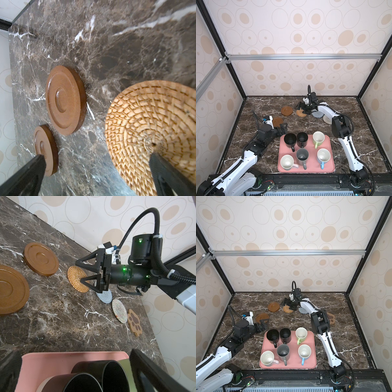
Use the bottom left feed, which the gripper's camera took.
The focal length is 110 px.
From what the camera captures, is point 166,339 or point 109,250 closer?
point 109,250

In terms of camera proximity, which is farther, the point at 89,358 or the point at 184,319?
the point at 184,319

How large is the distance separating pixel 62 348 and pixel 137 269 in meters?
0.277

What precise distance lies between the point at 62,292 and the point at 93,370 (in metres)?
0.206

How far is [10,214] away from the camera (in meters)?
0.294

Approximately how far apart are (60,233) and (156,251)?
36.5 centimetres

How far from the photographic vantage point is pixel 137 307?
0.717 meters

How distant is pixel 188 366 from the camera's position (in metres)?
0.662

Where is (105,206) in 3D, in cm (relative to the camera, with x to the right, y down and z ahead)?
(2.3, -33.1, 46.3)

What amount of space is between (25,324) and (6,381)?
6.89 inches

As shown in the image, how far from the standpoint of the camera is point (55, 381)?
163 mm

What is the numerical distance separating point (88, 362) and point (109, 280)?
0.207m

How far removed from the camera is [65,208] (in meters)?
0.423

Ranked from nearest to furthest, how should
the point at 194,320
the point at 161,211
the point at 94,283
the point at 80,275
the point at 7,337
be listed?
the point at 7,337 → the point at 80,275 → the point at 94,283 → the point at 161,211 → the point at 194,320

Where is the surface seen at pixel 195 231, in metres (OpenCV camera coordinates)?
(0.475, -0.293, 0.670)

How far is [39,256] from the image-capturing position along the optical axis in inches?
12.06

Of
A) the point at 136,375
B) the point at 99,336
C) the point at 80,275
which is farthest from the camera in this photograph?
the point at 80,275

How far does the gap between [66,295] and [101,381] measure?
0.722ft

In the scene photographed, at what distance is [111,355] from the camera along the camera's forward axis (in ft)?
1.197

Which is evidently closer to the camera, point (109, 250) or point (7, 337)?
point (7, 337)

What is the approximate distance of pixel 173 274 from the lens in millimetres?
278

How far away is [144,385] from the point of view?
0.088m

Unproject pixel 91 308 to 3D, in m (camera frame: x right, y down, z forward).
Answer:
(-0.028, 0.049, 0.394)
